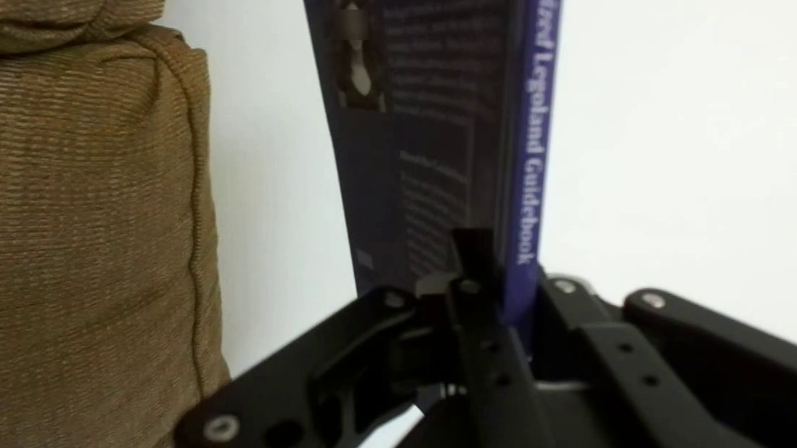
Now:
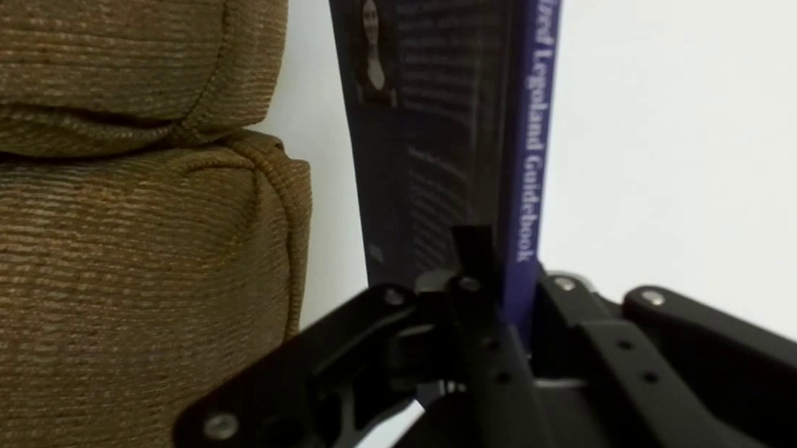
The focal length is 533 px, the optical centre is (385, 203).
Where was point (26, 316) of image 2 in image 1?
out of view
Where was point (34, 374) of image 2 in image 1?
[10, 203]
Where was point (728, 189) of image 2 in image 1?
hidden
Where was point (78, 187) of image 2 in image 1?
[19, 76]
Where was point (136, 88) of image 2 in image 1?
[53, 2]
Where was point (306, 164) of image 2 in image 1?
[203, 52]
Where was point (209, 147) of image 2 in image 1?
[117, 41]
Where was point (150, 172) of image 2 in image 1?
[72, 63]
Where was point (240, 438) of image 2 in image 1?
on the gripper
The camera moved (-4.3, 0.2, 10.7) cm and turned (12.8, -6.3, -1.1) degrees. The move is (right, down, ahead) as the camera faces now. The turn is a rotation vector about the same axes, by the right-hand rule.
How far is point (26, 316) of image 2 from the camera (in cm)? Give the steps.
Same point in image 1: out of view, so can't triangulate
Depth ≈ 18.2 cm
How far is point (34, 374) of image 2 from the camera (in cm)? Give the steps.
Same point in image 1: (10, 203)
Lens distortion: small
With the camera's turn undone = (10, 203) rotated by (-12.8, 6.3, 1.1) degrees = (83, 314)
Parallax in y = 314 − 374 = -60 px
Pixels from centre = 314 − 203 = 111 px
Depth = (focal length × move down − pixels from centre × move ahead) / parallax = (533 × 0.2 − 111 × 10.7) / (-60) = (106.6 − 1187.7) / (-60) = -1081.1 / (-60) = 18.0 cm
